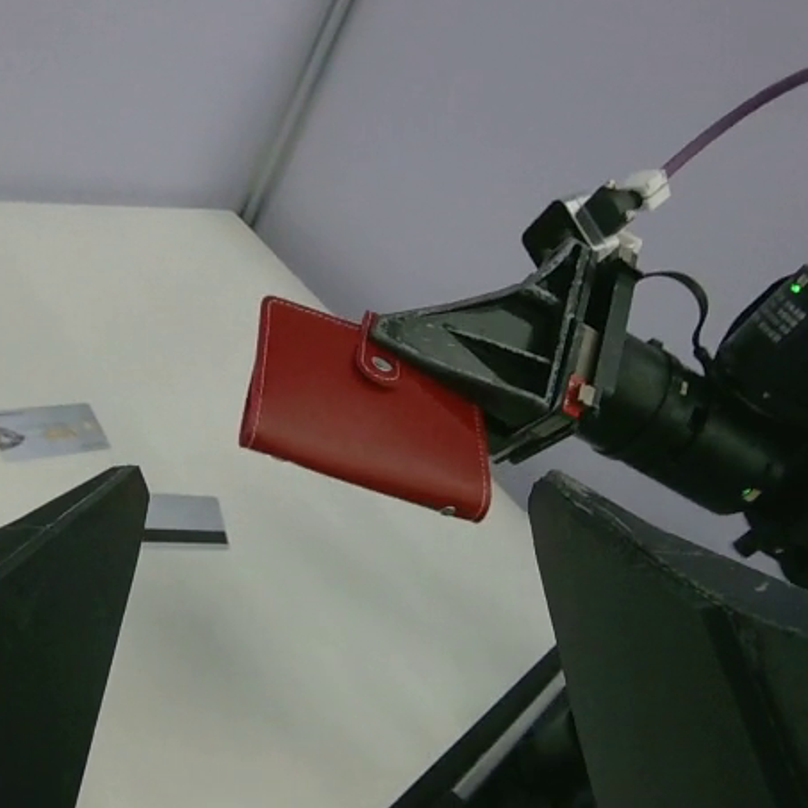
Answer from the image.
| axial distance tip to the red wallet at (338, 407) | 9.0cm |
